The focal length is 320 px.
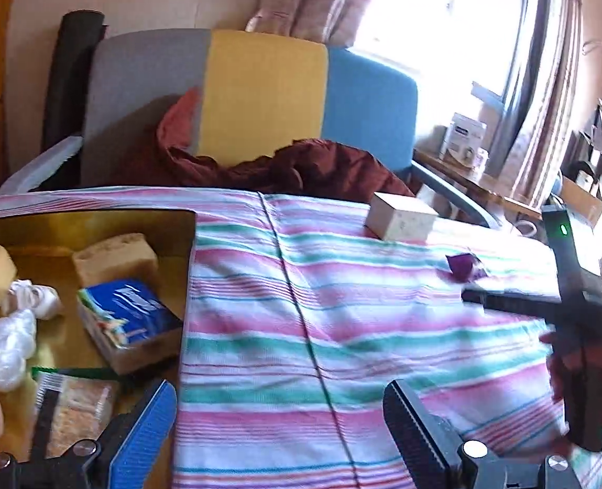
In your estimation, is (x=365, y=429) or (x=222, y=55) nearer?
(x=365, y=429)

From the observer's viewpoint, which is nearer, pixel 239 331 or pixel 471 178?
pixel 239 331

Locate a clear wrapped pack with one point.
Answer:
[74, 415]

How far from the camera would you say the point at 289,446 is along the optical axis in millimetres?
158

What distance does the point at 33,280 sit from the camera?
9.08 inches

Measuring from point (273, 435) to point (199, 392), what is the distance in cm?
5.4

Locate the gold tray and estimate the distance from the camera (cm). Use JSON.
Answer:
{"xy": [87, 224], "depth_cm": 26.4}

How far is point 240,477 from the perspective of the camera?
0.134 m

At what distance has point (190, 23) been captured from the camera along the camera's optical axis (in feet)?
3.128

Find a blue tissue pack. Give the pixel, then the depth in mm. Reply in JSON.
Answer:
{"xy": [129, 315], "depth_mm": 176}

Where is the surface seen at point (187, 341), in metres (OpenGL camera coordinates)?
(-0.081, -0.068, -0.213)

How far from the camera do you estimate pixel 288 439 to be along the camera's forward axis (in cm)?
16.2

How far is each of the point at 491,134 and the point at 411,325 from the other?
5.860ft

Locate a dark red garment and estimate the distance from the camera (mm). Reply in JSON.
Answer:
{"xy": [286, 169], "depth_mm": 681}

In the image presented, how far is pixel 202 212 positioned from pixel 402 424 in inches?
14.13

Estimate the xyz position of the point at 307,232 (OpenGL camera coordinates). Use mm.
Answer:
(9, 16, -409)

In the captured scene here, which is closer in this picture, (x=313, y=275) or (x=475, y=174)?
(x=313, y=275)

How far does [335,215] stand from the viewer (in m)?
0.480

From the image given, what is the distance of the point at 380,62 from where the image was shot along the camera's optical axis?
1023 mm

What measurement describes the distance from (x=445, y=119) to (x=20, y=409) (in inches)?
69.58

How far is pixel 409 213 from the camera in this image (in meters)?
0.438
